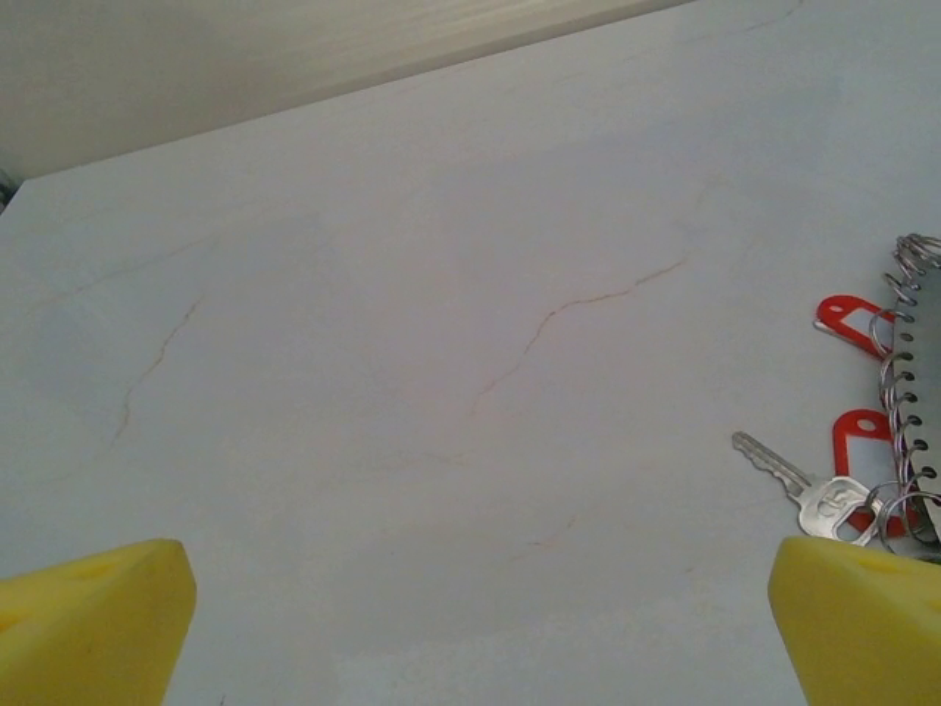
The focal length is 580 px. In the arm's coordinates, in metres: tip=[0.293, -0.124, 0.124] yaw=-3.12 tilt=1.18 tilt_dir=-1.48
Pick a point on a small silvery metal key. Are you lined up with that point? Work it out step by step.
Small silvery metal key: at (828, 503)
Spot straight below the gripper: (544, 703)
Offset right in the image: about 0.102 m
Offset up in the image: about 0.055 m
Image right, in the arm's axes = (cos(yaw), sin(yaw)) = (cos(-3.12), sin(-3.12)) = (-1.000, -0.022)
Image up, in the arm's axes = (-sin(yaw), cos(yaw)) = (0.022, -1.000)
Move = offset right * image right + offset up * image up = 0.102 * (-1.000, -0.022) + 0.055 * (0.022, -1.000) = (-0.101, -0.057) m
Goal = tip + move = (0.293, -0.124) + (-0.101, -0.057) = (0.192, -0.181) m
Length of the move = sqrt((-0.101)^2 + (-0.057)^2) = 0.116 m
Lined up (within 0.02 m)? 0.116 >= 0.02, so no
